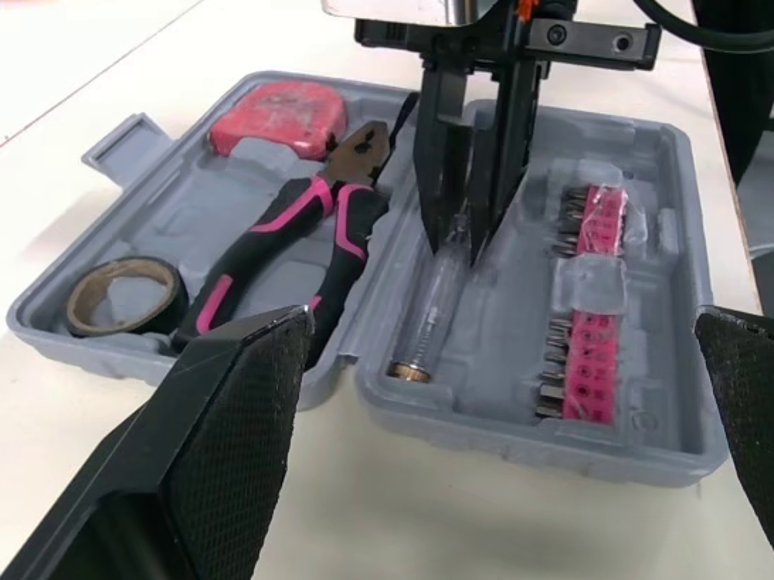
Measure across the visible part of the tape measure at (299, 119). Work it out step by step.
True size ≈ 6.4 cm
Opposite edges: (221, 116), (347, 122)
Size in the image = sqrt((347 - 221)^2 + (122 - 116)^2) = 126 px
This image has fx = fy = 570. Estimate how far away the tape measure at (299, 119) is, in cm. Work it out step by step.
Depth = focal length * true size / size in the image = 570 * 6.4 / 126 = 29.0 cm
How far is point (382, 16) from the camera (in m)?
0.13
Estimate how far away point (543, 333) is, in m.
0.21
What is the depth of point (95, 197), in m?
0.27
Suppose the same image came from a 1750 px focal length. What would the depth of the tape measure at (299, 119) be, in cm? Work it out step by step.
Depth = focal length * true size / size in the image = 1750 * 6.4 / 126 = 88.9 cm
